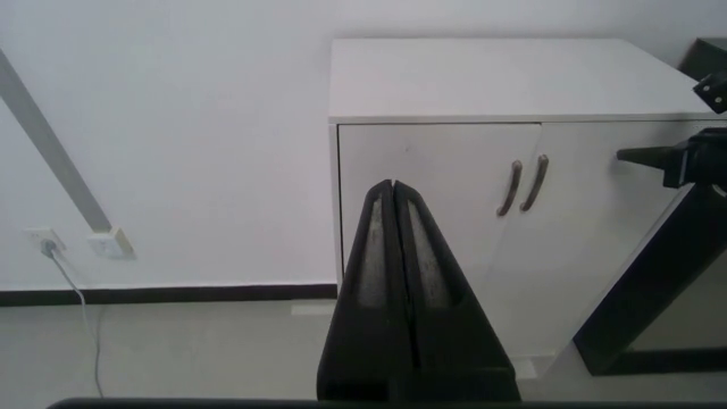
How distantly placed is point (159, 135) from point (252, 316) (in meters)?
0.534

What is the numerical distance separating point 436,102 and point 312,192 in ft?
1.413

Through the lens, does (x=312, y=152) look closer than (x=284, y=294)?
Yes

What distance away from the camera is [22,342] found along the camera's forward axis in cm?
95.1

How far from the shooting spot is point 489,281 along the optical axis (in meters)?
0.608

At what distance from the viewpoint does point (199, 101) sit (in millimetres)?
646

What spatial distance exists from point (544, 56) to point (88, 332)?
47.37 inches

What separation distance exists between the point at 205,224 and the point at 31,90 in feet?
1.235

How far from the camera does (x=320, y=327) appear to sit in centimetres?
98.4

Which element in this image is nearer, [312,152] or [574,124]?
[574,124]

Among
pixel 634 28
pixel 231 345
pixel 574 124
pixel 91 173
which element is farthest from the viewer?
pixel 231 345

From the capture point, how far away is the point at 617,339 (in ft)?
2.599

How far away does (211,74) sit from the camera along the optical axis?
61.6 centimetres

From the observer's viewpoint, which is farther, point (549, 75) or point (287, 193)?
point (287, 193)

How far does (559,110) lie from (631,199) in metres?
0.196

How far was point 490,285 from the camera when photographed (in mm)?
618

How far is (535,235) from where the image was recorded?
54.0cm

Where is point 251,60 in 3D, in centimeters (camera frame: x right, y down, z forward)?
(-18.2, -24.1, 60.6)

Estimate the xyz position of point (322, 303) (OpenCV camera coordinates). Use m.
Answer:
(-0.115, 0.262, 1.032)

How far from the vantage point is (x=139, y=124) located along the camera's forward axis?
2.192 ft

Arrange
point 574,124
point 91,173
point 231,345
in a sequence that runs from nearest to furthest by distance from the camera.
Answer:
point 574,124 < point 91,173 < point 231,345

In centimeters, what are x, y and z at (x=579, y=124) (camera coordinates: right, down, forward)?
(24.3, -9.5, 41.8)

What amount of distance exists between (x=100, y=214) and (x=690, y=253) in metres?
1.134
